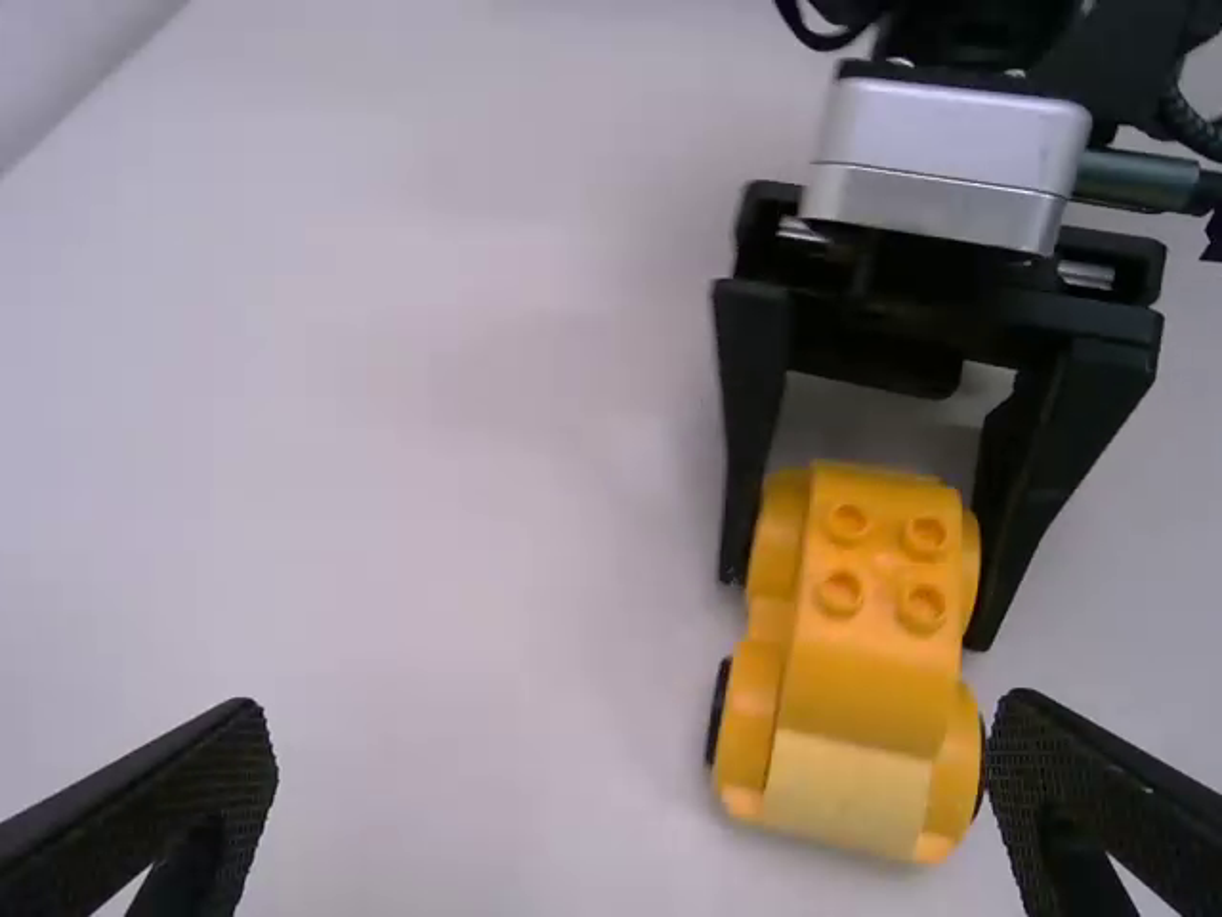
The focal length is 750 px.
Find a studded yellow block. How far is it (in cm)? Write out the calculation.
Location: (846, 734)
Endpoints: (831, 844), (892, 474)
Span in pixels = √((892 − 831)² + (844 − 474)²) = 375 px
Real span ≈ 8.5 cm
Depth = focal length × real span ÷ span in pixels = 750 × 8.5 ÷ 375 = 17.0 cm
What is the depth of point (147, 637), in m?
0.23
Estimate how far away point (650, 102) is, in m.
0.36
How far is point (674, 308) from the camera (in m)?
0.28
